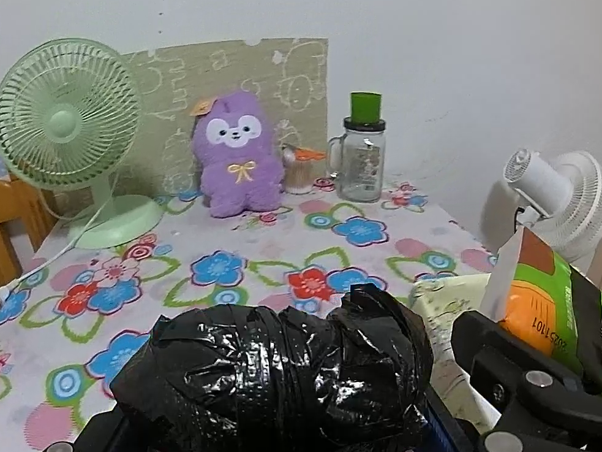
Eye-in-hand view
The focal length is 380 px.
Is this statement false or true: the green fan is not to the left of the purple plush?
False.
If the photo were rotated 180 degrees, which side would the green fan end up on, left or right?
Right.
